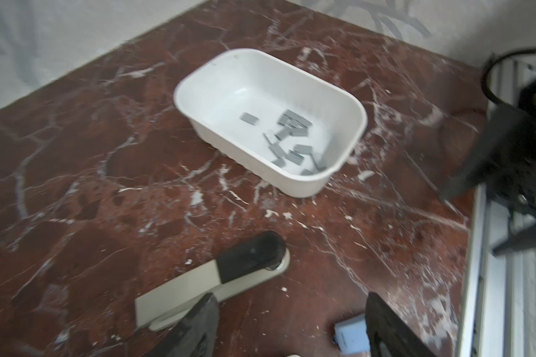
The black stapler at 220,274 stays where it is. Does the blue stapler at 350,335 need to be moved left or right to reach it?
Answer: Left.
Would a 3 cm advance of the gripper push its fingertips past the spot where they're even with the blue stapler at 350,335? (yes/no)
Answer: No.
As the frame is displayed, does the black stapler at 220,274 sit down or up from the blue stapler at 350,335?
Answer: Up.
